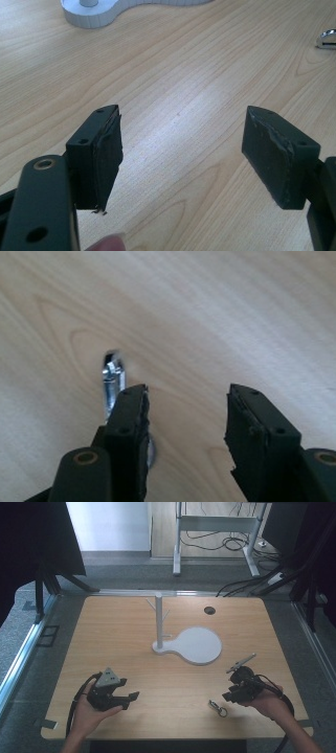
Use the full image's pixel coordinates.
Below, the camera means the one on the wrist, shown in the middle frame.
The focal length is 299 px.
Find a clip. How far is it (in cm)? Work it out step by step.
Location: (111, 380)
Endpoints: (103, 383), (125, 383)
Apparent size = 125 - 103 = 22 px
Actual size: about 1.2 cm
Distance = focal length * actual size / apparent size = 299 * 1.2 / 22 = 16.3 cm
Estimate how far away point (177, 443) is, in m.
0.16
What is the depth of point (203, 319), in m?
0.16
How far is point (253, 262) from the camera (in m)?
0.16
